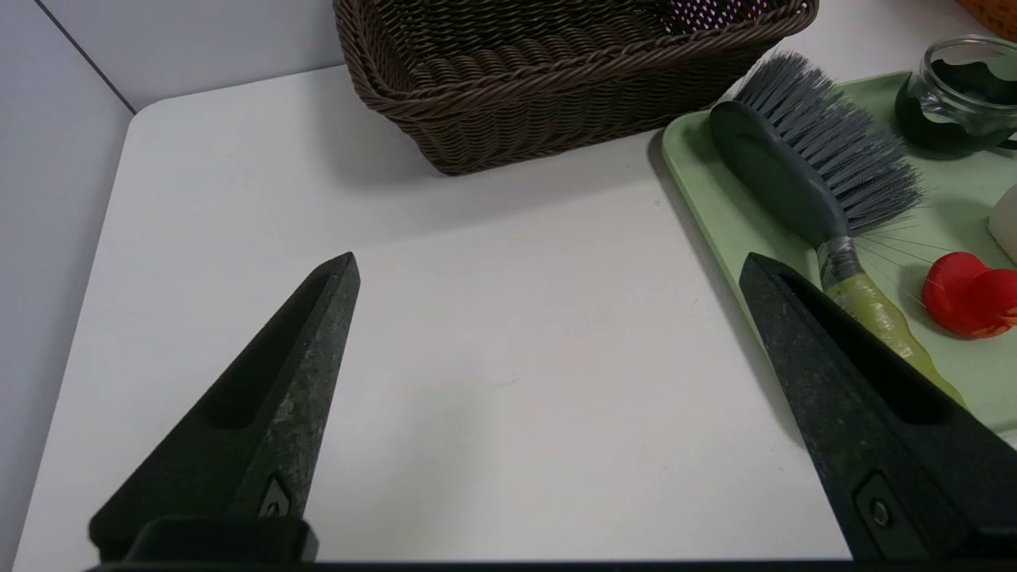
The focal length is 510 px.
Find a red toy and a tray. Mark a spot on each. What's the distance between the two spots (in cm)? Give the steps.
Red toy: at (965, 295), depth ≈ 28.6 cm
Tray: at (699, 183), depth ≈ 36.8 cm
Offset in the image plane ≈ 14.3 cm
Depth offset = 36.8 - 28.6 = 8.2 cm
Total distance = √(offset in the image plane² + depth offset²) = √(14.3² + 8.2²) = 16.5 cm
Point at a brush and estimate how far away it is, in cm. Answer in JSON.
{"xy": [810, 175], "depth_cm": 30.8}
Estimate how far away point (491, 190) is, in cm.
38.3
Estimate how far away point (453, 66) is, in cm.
44.0
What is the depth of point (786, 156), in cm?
31.8
